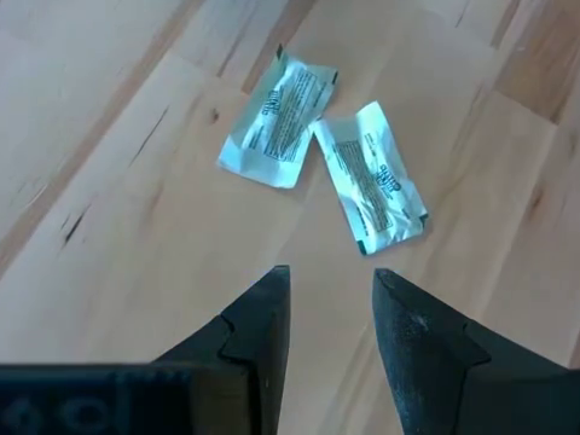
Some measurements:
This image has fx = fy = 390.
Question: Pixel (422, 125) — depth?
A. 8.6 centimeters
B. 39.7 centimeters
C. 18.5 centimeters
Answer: C

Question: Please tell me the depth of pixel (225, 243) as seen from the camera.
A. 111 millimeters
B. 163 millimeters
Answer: B

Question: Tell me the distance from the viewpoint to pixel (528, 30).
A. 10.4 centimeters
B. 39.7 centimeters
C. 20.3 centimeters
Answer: C

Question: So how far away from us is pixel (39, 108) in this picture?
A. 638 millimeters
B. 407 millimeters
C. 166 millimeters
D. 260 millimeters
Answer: C

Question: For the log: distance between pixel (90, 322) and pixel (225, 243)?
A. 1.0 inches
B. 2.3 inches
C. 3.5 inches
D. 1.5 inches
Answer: B

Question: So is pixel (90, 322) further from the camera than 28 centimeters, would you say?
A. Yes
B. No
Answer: B

